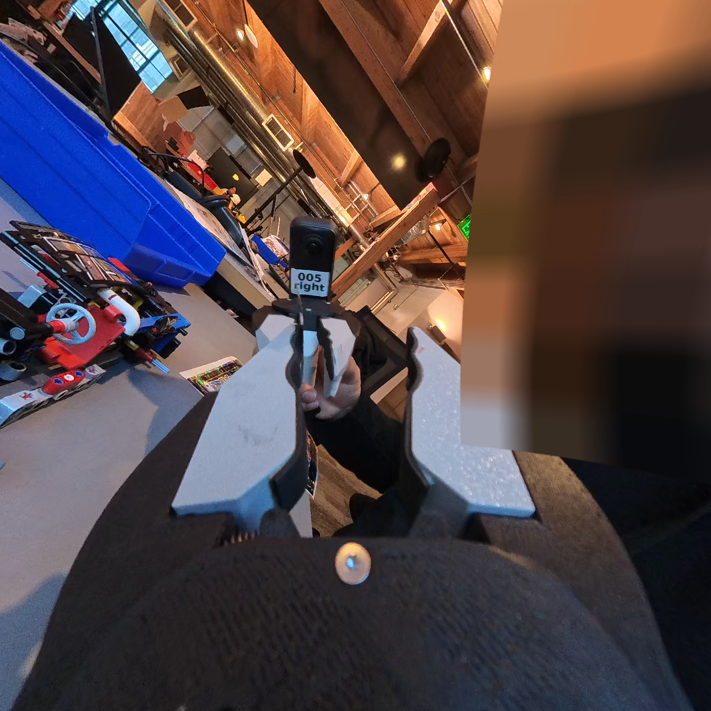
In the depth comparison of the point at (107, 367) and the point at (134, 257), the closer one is the point at (107, 367).
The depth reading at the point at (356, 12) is 3218 mm.
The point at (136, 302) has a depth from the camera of 258 mm.
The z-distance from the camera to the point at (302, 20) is 3196 mm.
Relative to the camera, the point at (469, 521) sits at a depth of 63 mm.
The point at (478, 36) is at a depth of 2673 mm.
